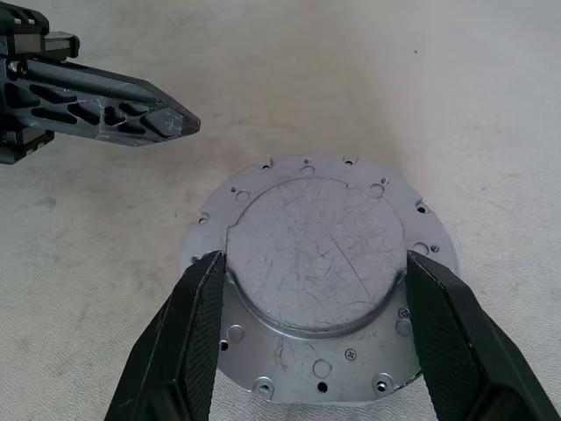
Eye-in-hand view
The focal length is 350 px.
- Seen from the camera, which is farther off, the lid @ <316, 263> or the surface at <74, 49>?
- The surface at <74, 49>.
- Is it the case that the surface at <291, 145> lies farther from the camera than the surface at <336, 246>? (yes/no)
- Yes.
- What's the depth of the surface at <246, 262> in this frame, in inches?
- Approximately 4.1 in.
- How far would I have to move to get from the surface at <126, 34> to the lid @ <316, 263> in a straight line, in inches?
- Approximately 10.4 in.
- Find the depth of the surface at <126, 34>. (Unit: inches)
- Approximately 10.7 in.
